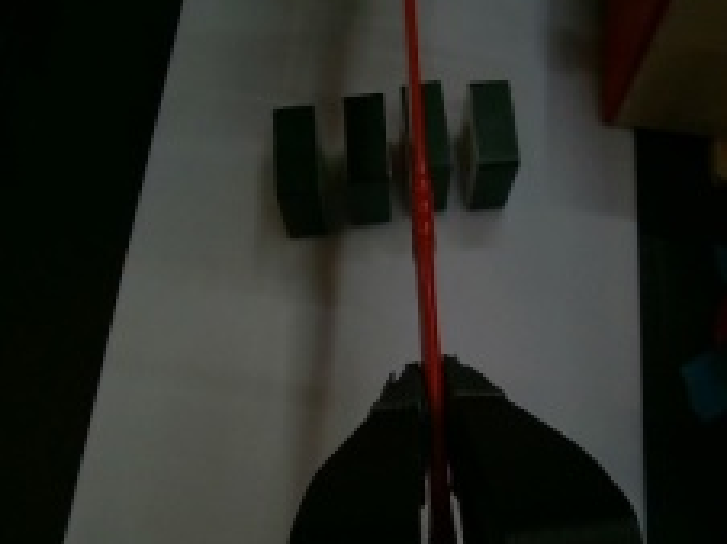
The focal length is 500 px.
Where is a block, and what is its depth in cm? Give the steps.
Pixel: (368, 146)
Opposite edges: (349, 159), (387, 159)
Apparent span = 387 - 349 = 38 px
Physical span: about 1.9 cm
Distance = focal length * physical span / apparent span = 500 * 1.9 / 38 = 25.0 cm
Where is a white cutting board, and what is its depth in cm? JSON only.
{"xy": [242, 355], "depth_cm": 26.0}
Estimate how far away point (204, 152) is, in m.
0.286
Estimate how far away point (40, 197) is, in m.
0.276
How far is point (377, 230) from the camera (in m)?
0.280
